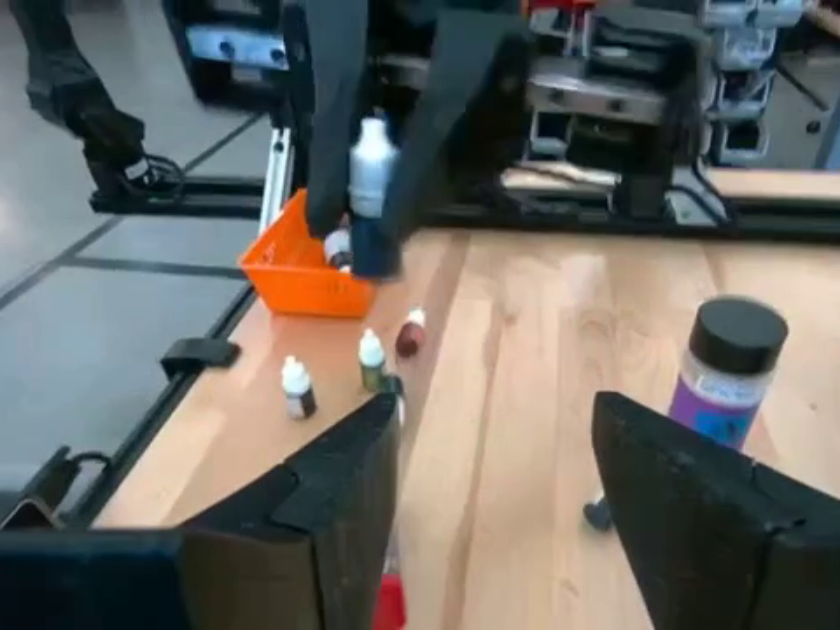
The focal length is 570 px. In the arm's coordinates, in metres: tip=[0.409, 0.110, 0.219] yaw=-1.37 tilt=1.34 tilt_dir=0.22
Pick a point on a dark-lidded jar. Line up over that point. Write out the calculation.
Dark-lidded jar: pixel (732, 357)
Where the gripper would land: below the image
Error right in the image ≈ 0.132 m
Error up in the image ≈ 0.150 m
Image right, in the arm's axes = (cos(yaw), sin(yaw)) = (cos(-1.37), sin(-1.37)) = (0.199, -0.980)
Image up, in the arm's axes = (-sin(yaw), cos(yaw)) = (0.980, 0.199)
Move = error right × image right + error up × image up = 0.132 × (0.199, -0.980) + 0.150 × (0.980, 0.199) = (0.173, -0.100) m
Target = tip + move = (0.409, 0.110) + (0.173, -0.100) = (0.582, 0.010) m
Distance to move = √(0.173² + (-0.100)²) = 0.200 m
Lined up before moving (within 0.02 m)? 0.200 ≥ 0.02, so no
